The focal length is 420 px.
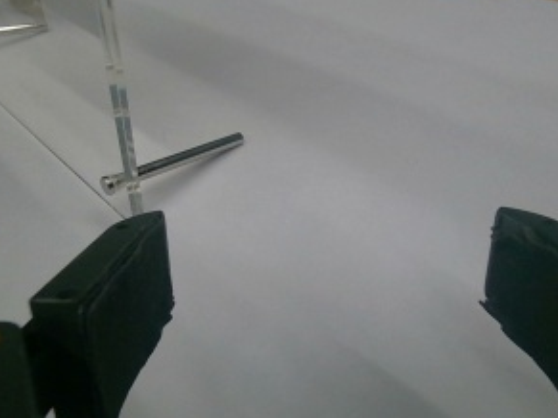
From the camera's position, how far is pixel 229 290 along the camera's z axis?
14.9cm

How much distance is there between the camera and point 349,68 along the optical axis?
25.4cm

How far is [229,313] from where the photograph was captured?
0.142 metres

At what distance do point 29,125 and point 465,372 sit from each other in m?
0.237

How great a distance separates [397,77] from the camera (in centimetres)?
24.3

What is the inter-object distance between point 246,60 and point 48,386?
0.784 feet

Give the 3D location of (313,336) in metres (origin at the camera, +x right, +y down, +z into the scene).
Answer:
(0.011, 0.041, 0.135)

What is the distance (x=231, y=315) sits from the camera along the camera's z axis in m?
0.142

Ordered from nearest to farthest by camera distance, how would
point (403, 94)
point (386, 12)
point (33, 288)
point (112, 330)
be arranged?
point (112, 330) → point (33, 288) → point (403, 94) → point (386, 12)

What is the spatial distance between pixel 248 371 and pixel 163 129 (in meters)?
0.138

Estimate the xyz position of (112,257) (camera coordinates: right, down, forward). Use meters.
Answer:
(-0.029, 0.009, 0.074)

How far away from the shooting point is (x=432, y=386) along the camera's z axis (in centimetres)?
12.2

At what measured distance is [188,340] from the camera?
136 mm

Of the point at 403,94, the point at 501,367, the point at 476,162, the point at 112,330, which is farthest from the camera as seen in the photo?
the point at 403,94

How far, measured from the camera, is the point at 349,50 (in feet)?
0.890

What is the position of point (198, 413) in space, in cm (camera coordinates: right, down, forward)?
(-2.3, 5.9, 12.0)

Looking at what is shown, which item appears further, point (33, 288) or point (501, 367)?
point (33, 288)

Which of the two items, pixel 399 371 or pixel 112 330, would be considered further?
pixel 399 371

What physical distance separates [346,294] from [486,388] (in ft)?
0.166

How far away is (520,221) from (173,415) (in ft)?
0.343

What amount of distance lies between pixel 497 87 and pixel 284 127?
126mm

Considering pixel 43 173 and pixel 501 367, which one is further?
pixel 43 173

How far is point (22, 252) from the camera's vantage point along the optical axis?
0.544 ft
